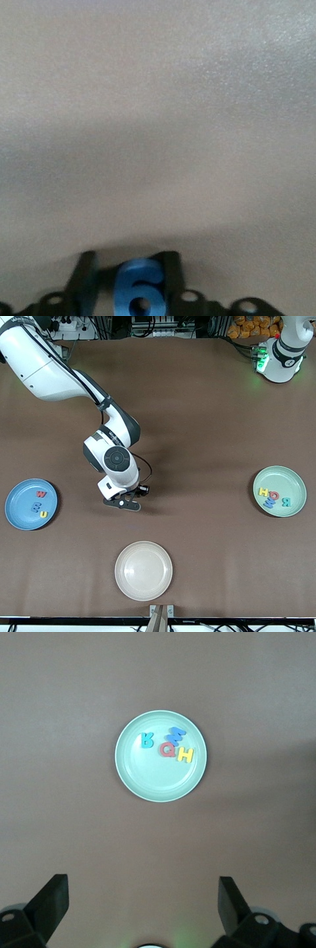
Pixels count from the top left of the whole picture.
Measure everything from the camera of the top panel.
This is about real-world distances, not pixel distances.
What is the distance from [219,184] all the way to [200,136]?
0.024 metres

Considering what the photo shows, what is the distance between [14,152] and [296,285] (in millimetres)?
146

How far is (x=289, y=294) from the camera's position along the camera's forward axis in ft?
0.533

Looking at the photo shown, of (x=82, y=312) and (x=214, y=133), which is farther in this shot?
(x=214, y=133)

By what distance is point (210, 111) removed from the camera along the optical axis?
0.148 metres

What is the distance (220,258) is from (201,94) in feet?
0.251

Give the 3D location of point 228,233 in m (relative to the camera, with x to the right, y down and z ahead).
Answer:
(0.033, 0.035, 0.157)

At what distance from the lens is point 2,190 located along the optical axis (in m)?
0.153

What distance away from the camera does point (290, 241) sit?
6.22 inches

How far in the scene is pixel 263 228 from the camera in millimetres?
157

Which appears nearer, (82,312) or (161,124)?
(82,312)

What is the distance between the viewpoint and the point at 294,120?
0.149 meters

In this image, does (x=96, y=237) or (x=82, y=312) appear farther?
(x=96, y=237)

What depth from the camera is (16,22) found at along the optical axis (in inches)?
5.55

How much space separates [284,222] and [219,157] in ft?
0.142

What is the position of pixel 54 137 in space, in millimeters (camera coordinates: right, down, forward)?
(-46, -9, 149)

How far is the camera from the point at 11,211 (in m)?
0.155
